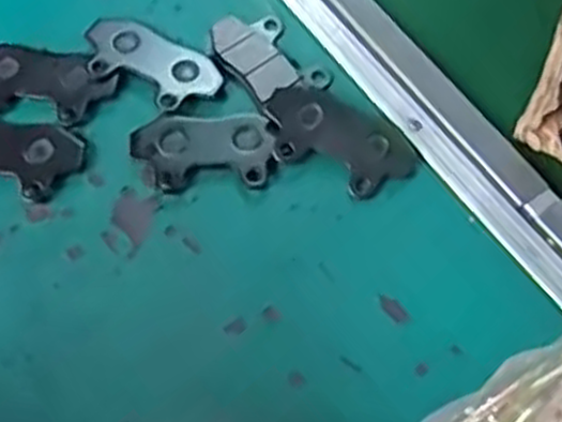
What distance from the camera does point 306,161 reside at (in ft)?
1.32

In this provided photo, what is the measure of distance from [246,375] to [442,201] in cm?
12.4

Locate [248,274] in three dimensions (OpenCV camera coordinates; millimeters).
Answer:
(-15, 29, 384)

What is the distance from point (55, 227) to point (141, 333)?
66 mm

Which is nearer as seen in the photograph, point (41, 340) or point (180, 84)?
point (41, 340)

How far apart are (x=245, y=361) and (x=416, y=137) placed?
13.8 cm

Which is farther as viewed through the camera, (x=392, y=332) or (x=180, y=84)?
(x=180, y=84)

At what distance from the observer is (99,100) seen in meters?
0.42

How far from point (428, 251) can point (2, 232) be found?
196 mm

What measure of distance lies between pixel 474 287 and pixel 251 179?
11.6 cm

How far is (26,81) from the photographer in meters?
0.42

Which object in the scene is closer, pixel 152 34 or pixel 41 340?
pixel 41 340

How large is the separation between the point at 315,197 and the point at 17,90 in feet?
0.51

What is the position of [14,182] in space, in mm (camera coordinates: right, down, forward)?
(-123, -13, 395)

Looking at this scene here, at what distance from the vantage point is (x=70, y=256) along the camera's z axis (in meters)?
0.38

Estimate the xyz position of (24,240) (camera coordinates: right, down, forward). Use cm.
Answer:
(-11.7, 1.3, 38.9)

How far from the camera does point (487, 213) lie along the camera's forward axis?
39.4cm

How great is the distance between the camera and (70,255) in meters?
0.38

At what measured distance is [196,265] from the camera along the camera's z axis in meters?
0.39

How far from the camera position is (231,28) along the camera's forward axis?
435mm

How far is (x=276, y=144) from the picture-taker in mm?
401
